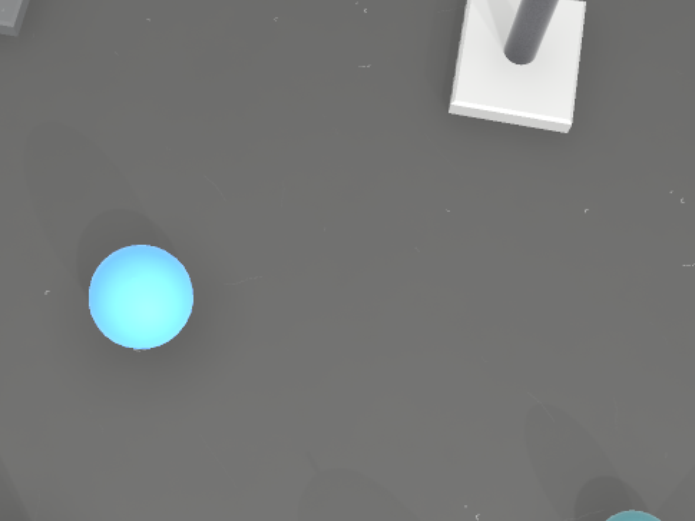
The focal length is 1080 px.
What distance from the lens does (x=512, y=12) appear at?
673 millimetres

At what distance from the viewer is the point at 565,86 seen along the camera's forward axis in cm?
65.7

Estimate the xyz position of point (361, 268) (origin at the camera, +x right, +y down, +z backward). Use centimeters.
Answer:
(0.8, 0.4, -62.7)

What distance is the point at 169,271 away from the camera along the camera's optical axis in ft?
1.862

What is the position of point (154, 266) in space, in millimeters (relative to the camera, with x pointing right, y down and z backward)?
(-102, 3, -563)

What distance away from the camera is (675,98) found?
67.5 cm

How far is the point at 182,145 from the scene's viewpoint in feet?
2.124

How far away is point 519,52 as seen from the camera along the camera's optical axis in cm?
64.8

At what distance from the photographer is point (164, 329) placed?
0.567 metres

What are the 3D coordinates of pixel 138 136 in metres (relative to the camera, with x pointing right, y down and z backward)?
(-0.127, -0.075, -0.648)

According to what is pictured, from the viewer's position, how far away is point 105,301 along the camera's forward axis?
1.835 ft

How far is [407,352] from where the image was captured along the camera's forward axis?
24.05 inches
